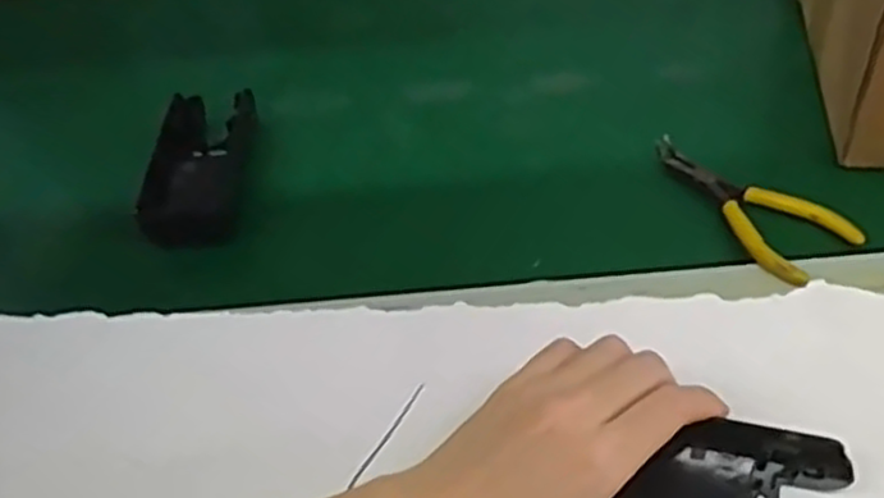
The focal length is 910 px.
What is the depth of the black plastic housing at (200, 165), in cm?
51.7
